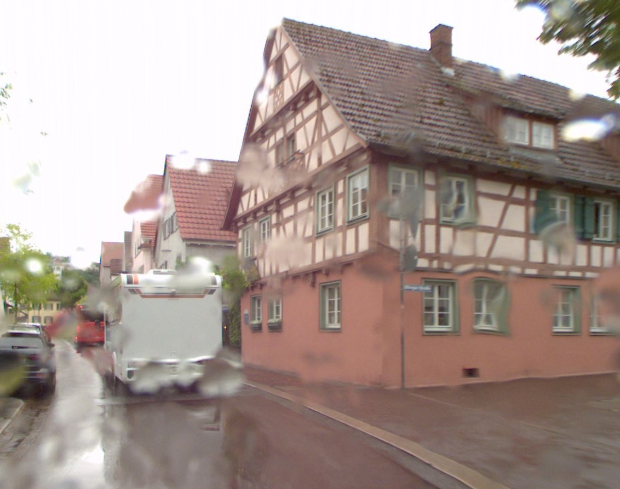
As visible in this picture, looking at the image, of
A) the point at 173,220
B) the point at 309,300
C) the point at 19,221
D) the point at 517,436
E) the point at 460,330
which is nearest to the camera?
the point at 517,436

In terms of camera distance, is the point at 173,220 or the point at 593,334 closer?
the point at 593,334

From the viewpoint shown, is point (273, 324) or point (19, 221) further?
point (19, 221)

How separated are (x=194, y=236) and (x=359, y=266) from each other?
15.8 m

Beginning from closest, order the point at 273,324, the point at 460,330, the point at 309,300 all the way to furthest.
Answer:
the point at 460,330, the point at 309,300, the point at 273,324

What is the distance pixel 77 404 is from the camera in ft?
32.1

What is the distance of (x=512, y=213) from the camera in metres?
14.6

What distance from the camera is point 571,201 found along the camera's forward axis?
1575 centimetres

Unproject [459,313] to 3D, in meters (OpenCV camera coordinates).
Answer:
(3.45, 1.67, 13.06)

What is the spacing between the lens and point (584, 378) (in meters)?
13.8

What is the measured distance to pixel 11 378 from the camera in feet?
32.1

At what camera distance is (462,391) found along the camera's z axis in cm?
1135

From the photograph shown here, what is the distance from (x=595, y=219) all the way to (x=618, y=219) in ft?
3.40

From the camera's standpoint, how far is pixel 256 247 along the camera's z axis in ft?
61.4

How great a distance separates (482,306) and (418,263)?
2.24m

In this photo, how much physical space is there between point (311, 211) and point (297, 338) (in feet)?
12.1

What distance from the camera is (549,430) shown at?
7.57 metres

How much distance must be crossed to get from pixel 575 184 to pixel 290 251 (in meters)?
7.93

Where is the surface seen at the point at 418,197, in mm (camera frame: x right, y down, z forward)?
(2449, -1020, 13330)

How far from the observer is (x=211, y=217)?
2870 centimetres

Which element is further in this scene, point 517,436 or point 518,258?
point 518,258

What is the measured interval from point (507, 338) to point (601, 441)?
6936mm

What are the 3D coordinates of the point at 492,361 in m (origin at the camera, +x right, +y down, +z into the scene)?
(4.41, 2.91, 13.55)
